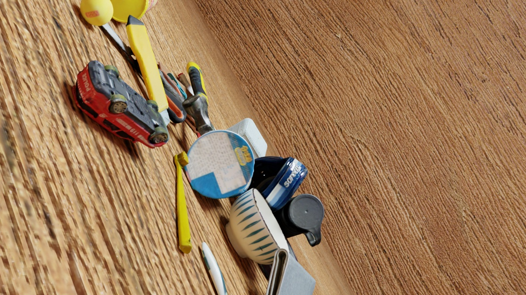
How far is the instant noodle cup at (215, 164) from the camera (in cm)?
64.4
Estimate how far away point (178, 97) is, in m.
0.779
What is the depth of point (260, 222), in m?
0.616
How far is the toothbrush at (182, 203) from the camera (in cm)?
51.7
